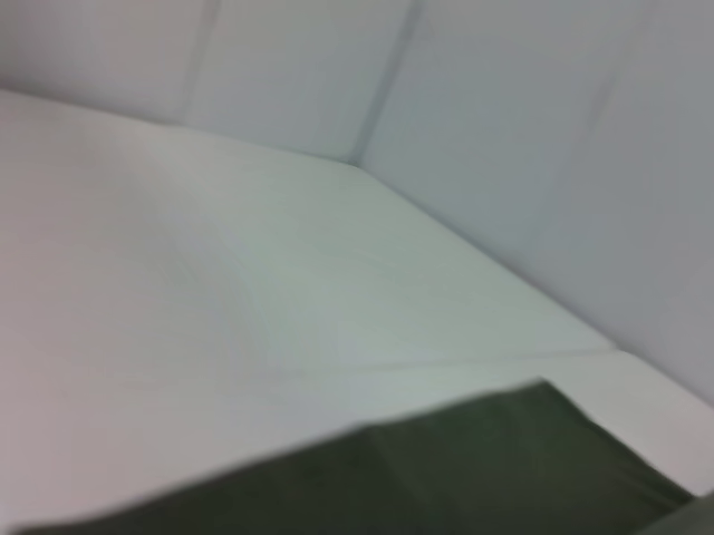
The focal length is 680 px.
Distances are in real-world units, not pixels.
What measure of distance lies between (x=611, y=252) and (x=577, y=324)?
114 millimetres

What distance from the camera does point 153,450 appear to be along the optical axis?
0.377 m

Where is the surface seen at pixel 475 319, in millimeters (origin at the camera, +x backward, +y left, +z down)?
(-794, -148, 55)

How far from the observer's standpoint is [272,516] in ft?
1.206

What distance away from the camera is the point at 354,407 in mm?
502

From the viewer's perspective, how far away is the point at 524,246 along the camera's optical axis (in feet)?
3.454

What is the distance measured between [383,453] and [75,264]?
0.274 meters

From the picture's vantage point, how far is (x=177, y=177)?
0.801 meters

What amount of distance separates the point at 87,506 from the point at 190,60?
775 mm

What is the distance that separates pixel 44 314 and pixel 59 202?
19.6 cm

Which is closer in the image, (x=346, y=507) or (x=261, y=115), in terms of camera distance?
(x=346, y=507)

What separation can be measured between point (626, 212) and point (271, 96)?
1.844 ft

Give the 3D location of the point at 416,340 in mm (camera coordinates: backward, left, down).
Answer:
(-661, -66, 66)

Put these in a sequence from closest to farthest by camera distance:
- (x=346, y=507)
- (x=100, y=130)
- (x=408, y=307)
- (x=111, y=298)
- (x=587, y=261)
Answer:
(x=346, y=507), (x=111, y=298), (x=408, y=307), (x=100, y=130), (x=587, y=261)

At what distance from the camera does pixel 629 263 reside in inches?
37.05

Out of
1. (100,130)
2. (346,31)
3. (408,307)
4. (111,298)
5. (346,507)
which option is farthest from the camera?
(346,31)

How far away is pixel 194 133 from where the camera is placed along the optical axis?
1.006 metres

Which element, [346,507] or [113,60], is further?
[113,60]

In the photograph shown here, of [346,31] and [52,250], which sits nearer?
[52,250]

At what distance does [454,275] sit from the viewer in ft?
3.000

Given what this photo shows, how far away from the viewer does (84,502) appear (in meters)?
0.327

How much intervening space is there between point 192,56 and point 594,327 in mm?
689

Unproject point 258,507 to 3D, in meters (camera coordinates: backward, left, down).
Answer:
(-0.369, 0.049, 0.127)
